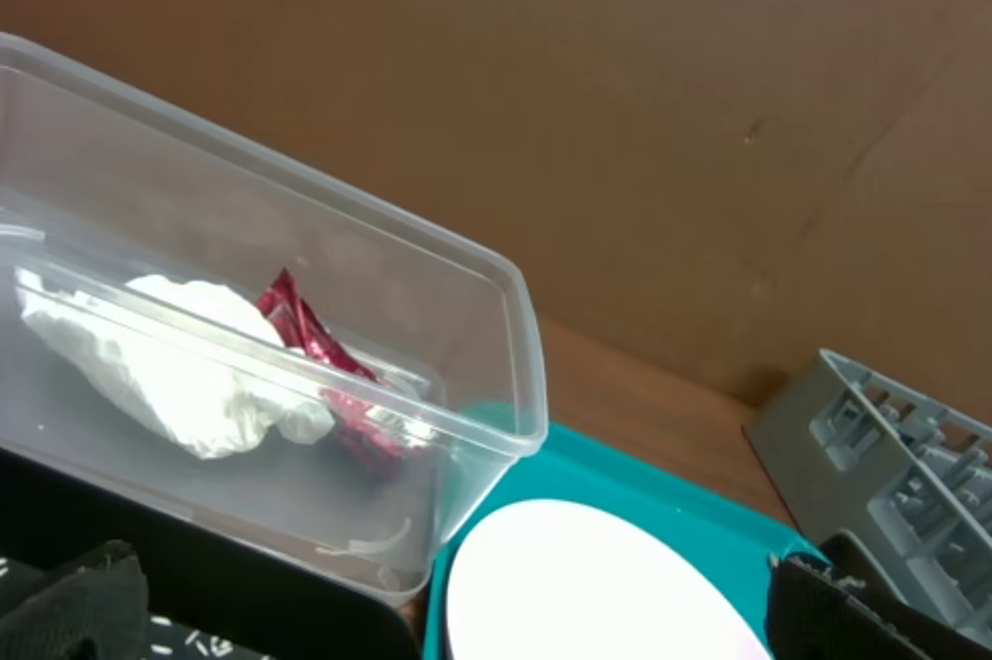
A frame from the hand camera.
[INFO] forward reach from the jaw tips to the red wrapper located at x=370, y=444: 5.4 inches.
[INFO] left/right shift for the red wrapper located at x=370, y=444: Left 1.3 inches.
